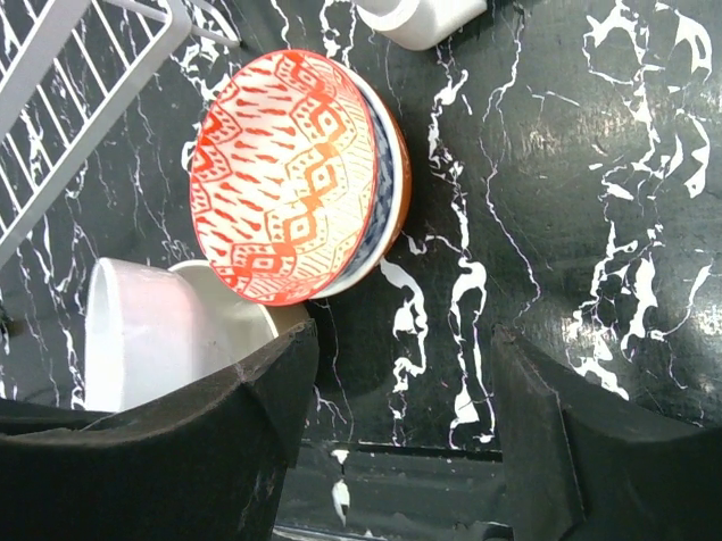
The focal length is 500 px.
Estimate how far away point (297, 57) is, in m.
0.222
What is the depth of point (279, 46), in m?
0.303
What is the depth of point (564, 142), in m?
0.242
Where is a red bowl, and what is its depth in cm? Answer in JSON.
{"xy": [282, 164], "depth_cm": 27.7}
